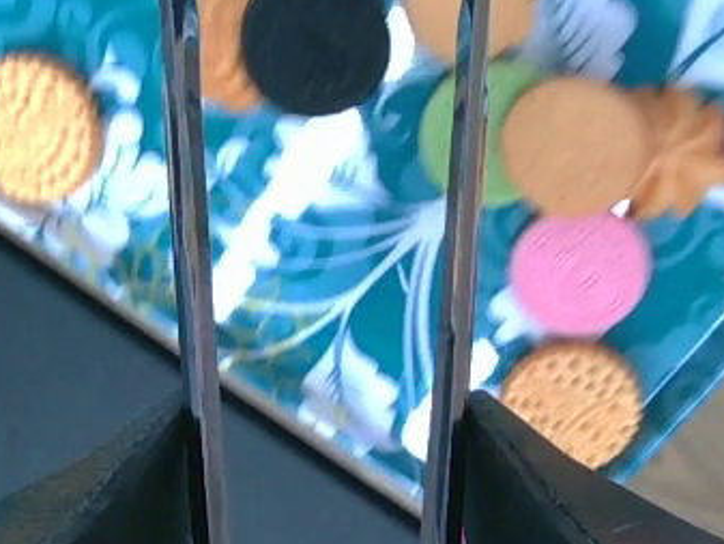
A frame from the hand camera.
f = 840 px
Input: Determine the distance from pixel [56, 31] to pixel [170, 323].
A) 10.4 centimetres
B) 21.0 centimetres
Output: A)
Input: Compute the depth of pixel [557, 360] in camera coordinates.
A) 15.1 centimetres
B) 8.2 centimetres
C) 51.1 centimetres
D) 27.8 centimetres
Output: D)
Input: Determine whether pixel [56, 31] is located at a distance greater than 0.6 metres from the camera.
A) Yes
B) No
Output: B)
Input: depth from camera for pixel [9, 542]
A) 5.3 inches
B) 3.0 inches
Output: B)
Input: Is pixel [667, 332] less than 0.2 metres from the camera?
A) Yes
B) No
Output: B)
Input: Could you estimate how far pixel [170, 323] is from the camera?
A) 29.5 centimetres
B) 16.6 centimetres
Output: A)
